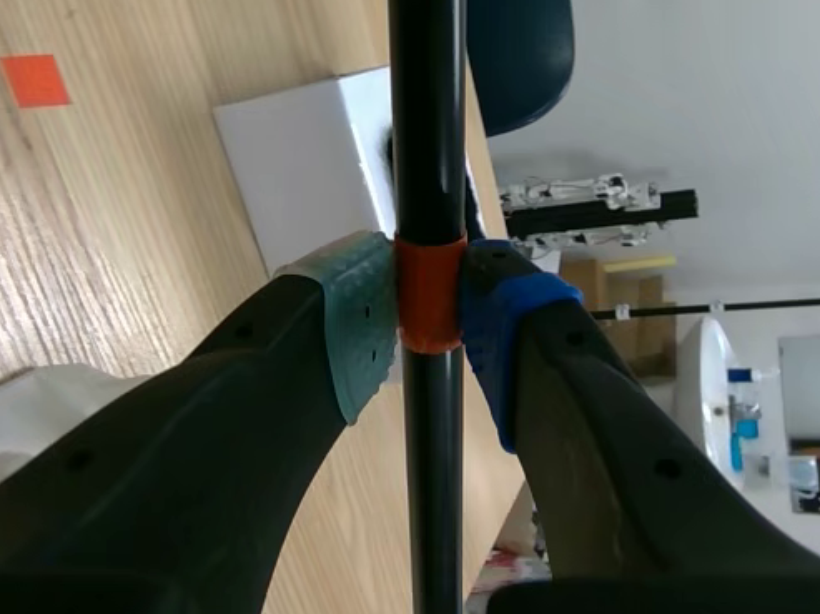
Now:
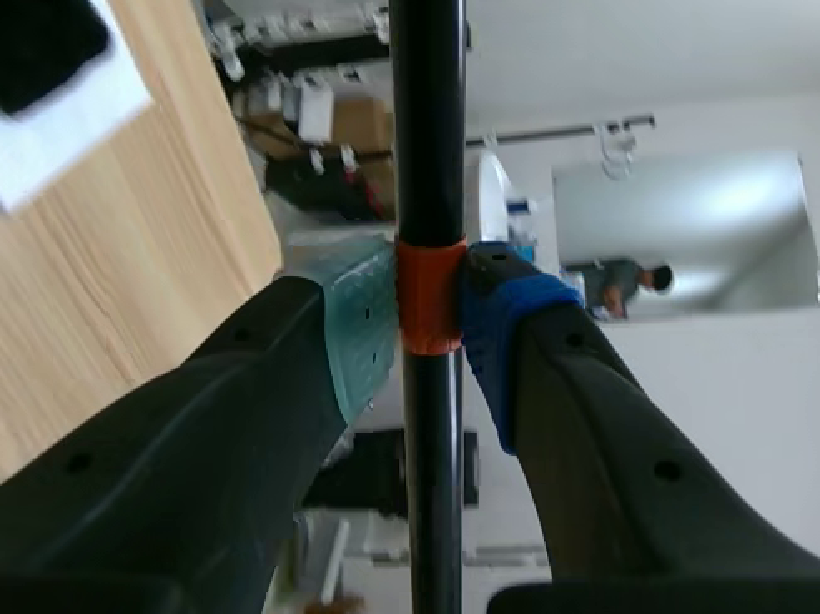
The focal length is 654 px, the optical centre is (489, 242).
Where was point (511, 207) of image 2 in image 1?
[732, 375]
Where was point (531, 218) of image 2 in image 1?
[754, 389]
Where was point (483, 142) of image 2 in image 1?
[708, 308]
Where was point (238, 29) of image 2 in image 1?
hidden
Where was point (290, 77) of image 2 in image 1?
[522, 239]
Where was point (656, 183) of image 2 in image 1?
out of view
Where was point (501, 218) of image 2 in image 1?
[721, 387]
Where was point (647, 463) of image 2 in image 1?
on the gripper
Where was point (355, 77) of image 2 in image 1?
[581, 239]
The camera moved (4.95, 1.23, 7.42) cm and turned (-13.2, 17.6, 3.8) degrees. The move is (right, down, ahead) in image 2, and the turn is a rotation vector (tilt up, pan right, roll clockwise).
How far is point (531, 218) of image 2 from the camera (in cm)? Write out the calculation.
Match in image 1: (754, 389)
Lens distortion: small
Corrected for the turn = (754, 389) rotated by (13.2, -17.6, -3.8) degrees = (540, 220)
Disparity in x = 540 − 531 = 9 px, too small to triangulate
Depth by eye ≈ 268.7 cm
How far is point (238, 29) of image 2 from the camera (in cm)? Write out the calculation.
Match in image 1: hidden, so can't triangulate
Depth by eye ≈ 185.8 cm
